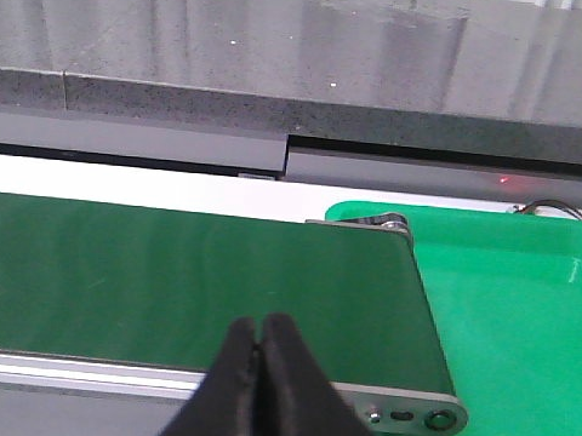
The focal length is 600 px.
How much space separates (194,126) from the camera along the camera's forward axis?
598mm

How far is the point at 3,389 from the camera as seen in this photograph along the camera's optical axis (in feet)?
1.07

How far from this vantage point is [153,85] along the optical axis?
570 millimetres

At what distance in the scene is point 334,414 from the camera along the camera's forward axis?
80mm

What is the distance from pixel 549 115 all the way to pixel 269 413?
0.61m

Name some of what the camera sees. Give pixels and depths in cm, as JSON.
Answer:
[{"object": "green tray", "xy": [554, 334], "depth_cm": 47.3}]

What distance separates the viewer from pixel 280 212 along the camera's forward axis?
57.9cm

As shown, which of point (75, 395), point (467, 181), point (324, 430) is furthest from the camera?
point (467, 181)

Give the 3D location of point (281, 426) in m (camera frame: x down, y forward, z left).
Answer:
(0.027, 0.078, 0.001)

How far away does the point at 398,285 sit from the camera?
38.9cm

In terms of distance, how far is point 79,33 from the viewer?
67.6 cm

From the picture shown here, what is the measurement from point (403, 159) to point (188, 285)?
34.0cm

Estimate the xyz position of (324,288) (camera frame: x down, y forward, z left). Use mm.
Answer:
(44, 378, -21)

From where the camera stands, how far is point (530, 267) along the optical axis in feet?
1.80

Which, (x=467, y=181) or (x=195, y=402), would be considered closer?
(x=195, y=402)

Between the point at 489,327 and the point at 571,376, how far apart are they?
63 millimetres

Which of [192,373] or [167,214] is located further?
[167,214]

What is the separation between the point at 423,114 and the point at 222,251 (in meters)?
0.29
